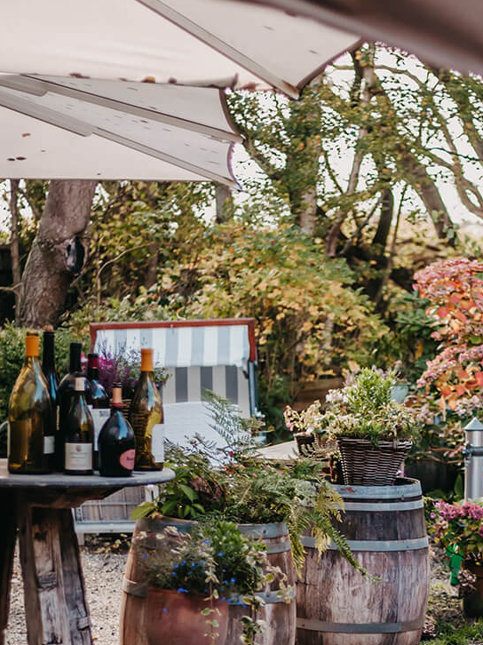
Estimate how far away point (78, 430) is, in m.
4.090
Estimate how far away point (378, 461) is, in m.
5.715
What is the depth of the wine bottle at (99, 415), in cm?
437.9
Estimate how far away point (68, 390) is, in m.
4.336
